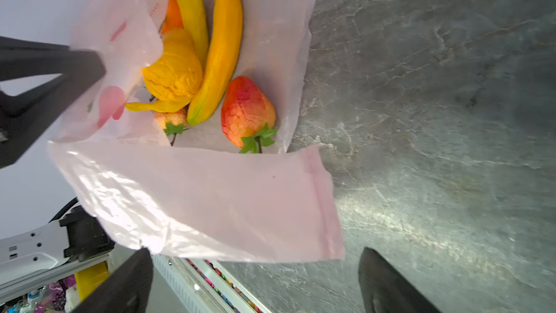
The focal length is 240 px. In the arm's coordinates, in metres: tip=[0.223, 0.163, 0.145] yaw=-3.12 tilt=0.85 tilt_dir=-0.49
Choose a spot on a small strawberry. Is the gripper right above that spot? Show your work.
Small strawberry: pixel (171, 121)
Spot straight below the gripper: (372, 181)
Gap right in the picture ≈ -0.247 m
Gap up in the picture ≈ 0.034 m
Picture right, in the arm's axes = (cos(yaw), sin(yaw)) = (cos(-3.12), sin(-3.12)) = (-1.000, -0.022)
Picture up, in the arm's axes = (-sin(yaw), cos(yaw)) = (0.022, -1.000)
Move = gap right * picture right + gap up * picture up = -0.247 * (-1.000, -0.022) + 0.034 * (0.022, -1.000) = (0.248, -0.029) m
Target = tip + move = (0.223, 0.163) + (0.248, -0.029) = (0.471, 0.134) m
Distance to move = sqrt(0.248^2 + (-0.029)^2) = 0.250 m
Lined up (within 0.02 m)? 0.250 >= 0.02, so no
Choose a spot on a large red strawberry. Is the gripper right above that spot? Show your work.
Large red strawberry: pixel (247, 111)
Spot straight below the gripper: (372, 181)
Gap right in the picture ≈ -0.099 m
Gap up in the picture ≈ 0.050 m
Picture right, in the arm's axes = (cos(yaw), sin(yaw)) = (cos(-3.12), sin(-3.12)) = (-1.000, -0.022)
Picture up, in the arm's axes = (-sin(yaw), cos(yaw)) = (0.022, -1.000)
Move = gap right * picture right + gap up * picture up = -0.099 * (-1.000, -0.022) + 0.050 * (0.022, -1.000) = (0.100, -0.048) m
Target = tip + move = (0.223, 0.163) + (0.100, -0.048) = (0.323, 0.115) m
Distance to move = sqrt(0.100^2 + (-0.048)^2) = 0.111 m
Lined up (within 0.02 m)? 0.111 >= 0.02, so no
